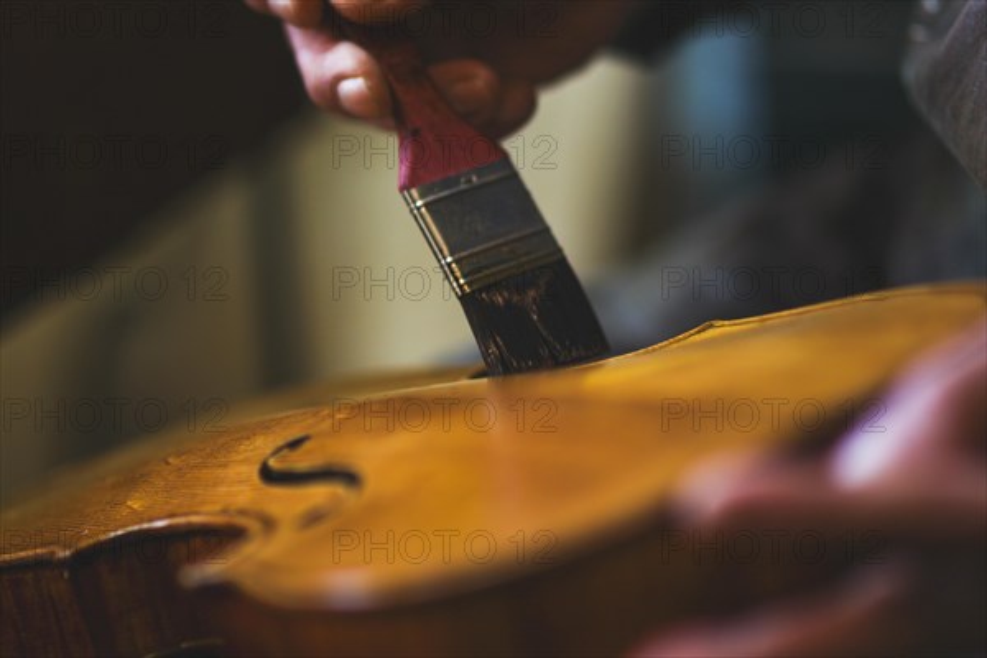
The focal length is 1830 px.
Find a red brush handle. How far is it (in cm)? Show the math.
Position in the image: (423, 112)
Edge pixels: (349, 22), (459, 173)
Apparent size = sqrt((459 - 349)**2 + (173 - 22)**2) = 187 px
True size ~ 6.4 cm
Depth = focal length * true size / apparent size = 1830 * 6.4 / 187 = 62.6 cm
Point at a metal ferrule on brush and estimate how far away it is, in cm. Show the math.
Position in the image: (482, 226)
Edge pixels: (403, 191), (563, 257)
Apparent size = sqrt((563 - 403)**2 + (257 - 191)**2) = 173 px
True size ~ 5.5 cm
Depth = focal length * true size / apparent size = 1830 * 5.5 / 173 = 58.2 cm
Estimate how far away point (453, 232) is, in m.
0.582
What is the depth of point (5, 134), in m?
0.820
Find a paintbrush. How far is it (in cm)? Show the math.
Position in the image: (482, 224)
Edge pixels: (338, 17), (561, 362)
Apparent size = sqrt((561 - 338)**2 + (362 - 17)**2) = 411 px
True size ~ 13.2 cm
Depth = focal length * true size / apparent size = 1830 * 13.2 / 411 = 58.8 cm
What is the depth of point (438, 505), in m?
0.422
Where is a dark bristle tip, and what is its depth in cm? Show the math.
Position in the image: (535, 321)
Edge pixels: (469, 321), (597, 321)
Apparent size = 597 - 469 = 128 px
True size ~ 4.0 cm
Depth = focal length * true size / apparent size = 1830 * 4.0 / 128 = 57.2 cm
